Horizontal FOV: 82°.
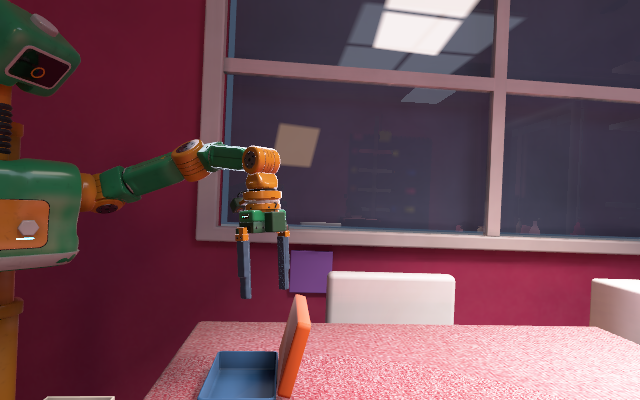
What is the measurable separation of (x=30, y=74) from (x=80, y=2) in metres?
1.09

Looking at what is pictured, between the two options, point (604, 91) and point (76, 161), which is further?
point (604, 91)

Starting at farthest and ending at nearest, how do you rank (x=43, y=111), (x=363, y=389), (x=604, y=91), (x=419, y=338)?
(x=604, y=91) > (x=43, y=111) > (x=419, y=338) > (x=363, y=389)

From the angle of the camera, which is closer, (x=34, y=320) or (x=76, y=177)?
(x=76, y=177)

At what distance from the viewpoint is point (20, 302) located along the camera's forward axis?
0.82 metres

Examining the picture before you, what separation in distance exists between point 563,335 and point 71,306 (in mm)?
1753

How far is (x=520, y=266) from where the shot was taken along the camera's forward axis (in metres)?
1.67

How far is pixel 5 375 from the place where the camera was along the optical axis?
799mm

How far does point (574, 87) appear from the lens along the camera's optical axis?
5.457 ft

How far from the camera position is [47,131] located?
1.49 meters

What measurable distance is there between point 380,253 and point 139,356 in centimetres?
109.3

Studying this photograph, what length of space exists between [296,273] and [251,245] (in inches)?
8.83

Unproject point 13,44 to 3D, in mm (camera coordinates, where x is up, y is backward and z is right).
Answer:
(259, -616, -511)

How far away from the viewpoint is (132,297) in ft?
4.99

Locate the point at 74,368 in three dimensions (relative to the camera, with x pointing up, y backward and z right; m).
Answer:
(-0.685, -1.503, -0.997)

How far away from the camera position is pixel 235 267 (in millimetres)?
1558

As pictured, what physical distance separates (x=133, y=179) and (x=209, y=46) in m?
0.92

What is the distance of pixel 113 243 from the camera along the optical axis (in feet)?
4.97

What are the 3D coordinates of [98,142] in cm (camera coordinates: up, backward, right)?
(23.4, -150.6, -90.2)

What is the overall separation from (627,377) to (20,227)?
1.24 metres

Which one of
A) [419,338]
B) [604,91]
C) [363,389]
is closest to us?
[363,389]

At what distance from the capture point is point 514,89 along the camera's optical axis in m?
1.64

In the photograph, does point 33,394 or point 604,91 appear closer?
point 33,394
